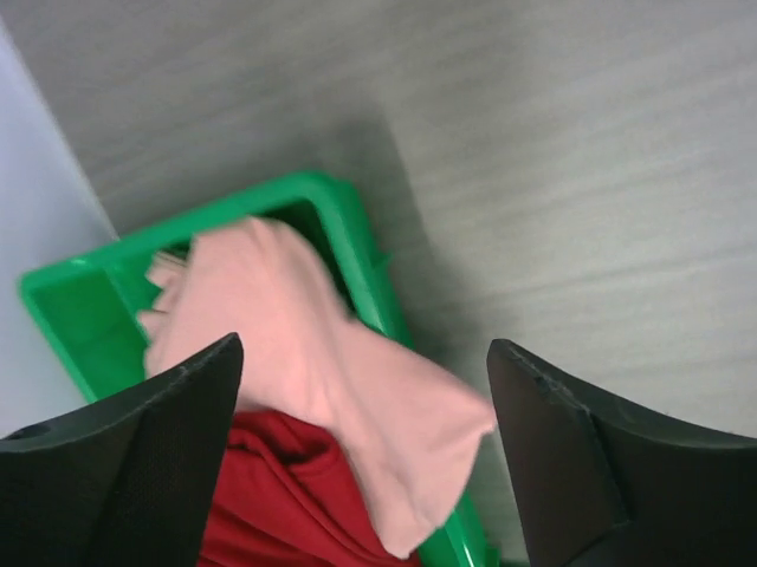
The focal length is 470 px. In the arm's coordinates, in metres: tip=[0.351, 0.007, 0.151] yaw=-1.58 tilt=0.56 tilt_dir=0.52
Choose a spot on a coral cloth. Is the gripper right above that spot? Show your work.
Coral cloth: pixel (408, 424)
Spot straight below the gripper: (442, 229)
Gap right in the image ≈ -0.002 m
Gap up in the image ≈ -0.089 m
Image right, in the arm's axes = (cos(yaw), sin(yaw)) = (cos(-1.58), sin(-1.58)) = (-0.009, -1.000)
Image up, in the arm's axes = (-sin(yaw), cos(yaw)) = (1.000, -0.009)
Move = gap right × image right + gap up × image up = -0.002 × (-0.009, -1.000) + (-0.089) × (1.000, -0.009) = (-0.089, 0.003) m
Target = tip + move = (0.351, 0.007) + (-0.089, 0.003) = (0.262, 0.010) m
Length of the move = √((-0.089)² + 0.003²) = 0.089 m
Lined up (within 0.02 m)? 0.089 ≥ 0.02, so no
